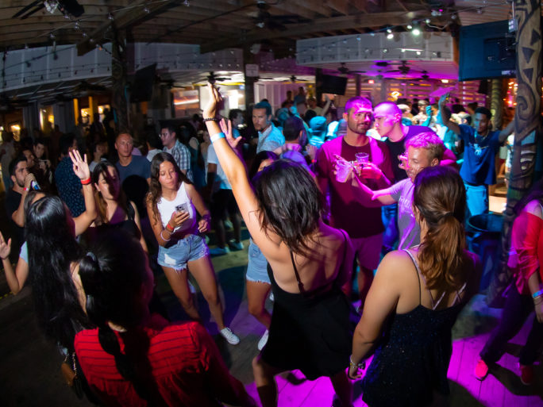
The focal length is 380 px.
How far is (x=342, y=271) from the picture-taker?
200 cm

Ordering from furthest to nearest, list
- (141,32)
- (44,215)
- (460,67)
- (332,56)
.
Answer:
1. (332,56)
2. (141,32)
3. (460,67)
4. (44,215)

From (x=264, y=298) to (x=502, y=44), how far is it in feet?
12.8

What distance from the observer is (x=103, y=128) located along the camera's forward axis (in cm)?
1283

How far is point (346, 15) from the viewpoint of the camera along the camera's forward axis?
9.49 m

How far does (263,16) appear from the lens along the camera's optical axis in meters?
8.31

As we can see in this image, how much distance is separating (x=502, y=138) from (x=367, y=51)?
786 centimetres

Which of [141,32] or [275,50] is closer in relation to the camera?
[141,32]

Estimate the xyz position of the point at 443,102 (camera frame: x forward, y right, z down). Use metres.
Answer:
(5.04, 2.28, -1.34)

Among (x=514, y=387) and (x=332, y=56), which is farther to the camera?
(x=332, y=56)

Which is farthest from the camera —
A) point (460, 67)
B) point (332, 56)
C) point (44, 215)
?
point (332, 56)

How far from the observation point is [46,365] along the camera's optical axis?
10.6 ft

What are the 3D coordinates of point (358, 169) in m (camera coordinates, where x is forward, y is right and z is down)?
(3.02, 0.69, -0.27)

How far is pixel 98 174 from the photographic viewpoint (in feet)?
10.5

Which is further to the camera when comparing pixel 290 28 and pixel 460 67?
pixel 290 28

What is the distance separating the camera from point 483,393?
2607mm

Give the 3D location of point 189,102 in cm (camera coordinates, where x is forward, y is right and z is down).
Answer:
(1832, -391, -480)

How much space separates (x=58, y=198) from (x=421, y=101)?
25.8ft

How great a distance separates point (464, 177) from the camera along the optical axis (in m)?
4.90

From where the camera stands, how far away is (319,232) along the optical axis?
191 cm

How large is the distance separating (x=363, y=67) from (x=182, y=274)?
40.3 feet

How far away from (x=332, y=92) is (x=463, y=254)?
384 inches

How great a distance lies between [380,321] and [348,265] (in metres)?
0.45
